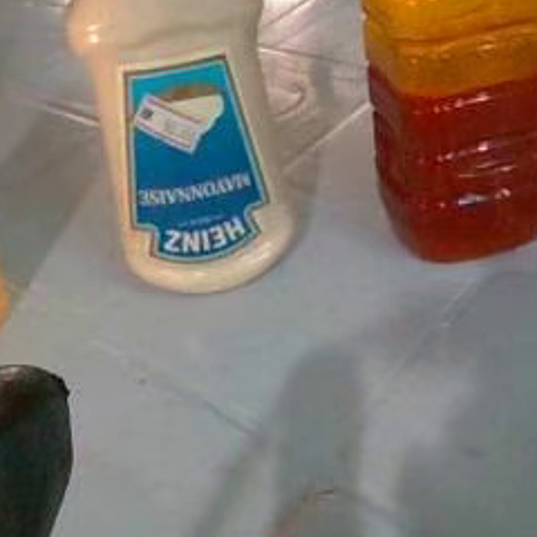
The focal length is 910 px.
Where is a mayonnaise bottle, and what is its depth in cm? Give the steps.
Location: (164, 12)
Endpoints: (91, 70), (255, 46)
Apparent span = sqrt((255 - 91)^2 + (70 - 46)^2) = 166 px
True span: about 5.0 cm
Depth = focal length * true span / apparent span = 910 * 5.0 / 166 = 27.4 cm
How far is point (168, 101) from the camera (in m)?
0.27
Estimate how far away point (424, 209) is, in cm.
29.6
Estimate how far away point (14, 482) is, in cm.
8.5
